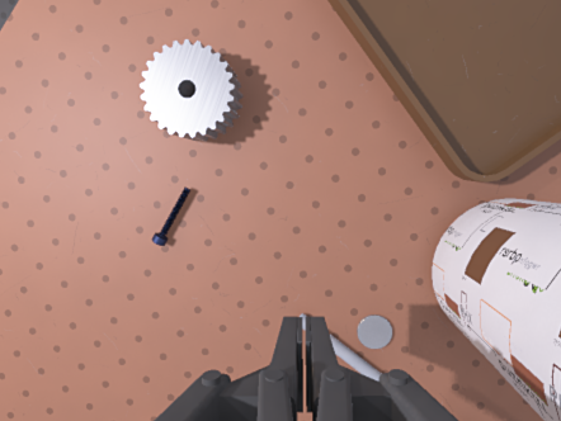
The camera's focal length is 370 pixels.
How far is the tray located at column 486, row 52 from where the picture was taken? (in centimetres) 17.5
Range to the spot at column 457, row 288? (in centimetres) 15.2
Does the can located at column 542, row 308 lie farther from the camera than the bolt located at column 169, row 222? nope
Find the distance between the coin located at column 375, row 331 and the camera. (in centimetres) 19.5
